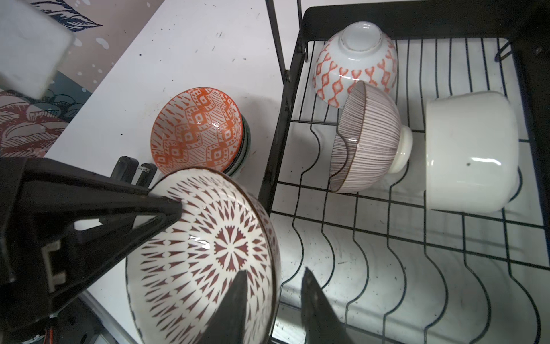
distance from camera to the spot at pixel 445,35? ~10.8 in
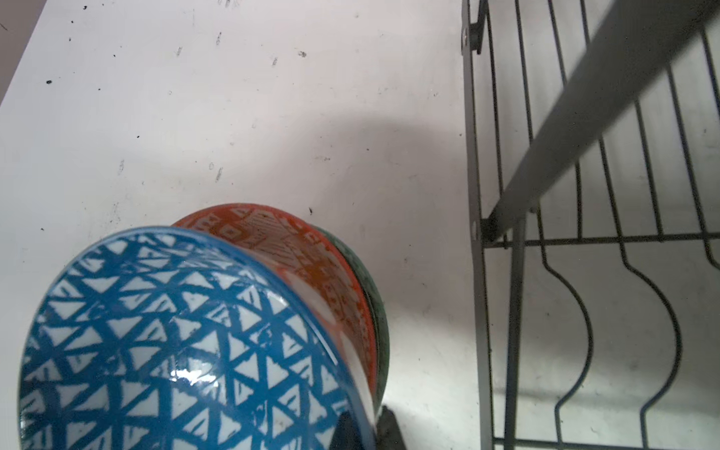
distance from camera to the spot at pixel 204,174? ~10.6 in
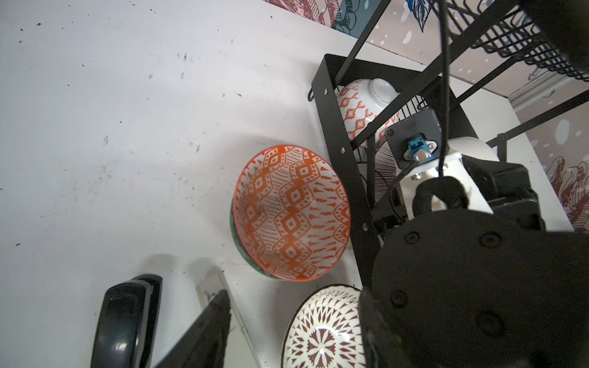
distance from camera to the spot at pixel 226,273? ~9.0 in
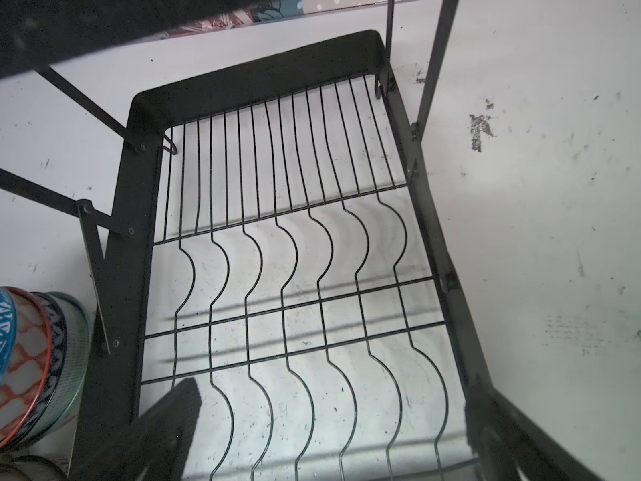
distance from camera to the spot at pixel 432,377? ~8.9 in
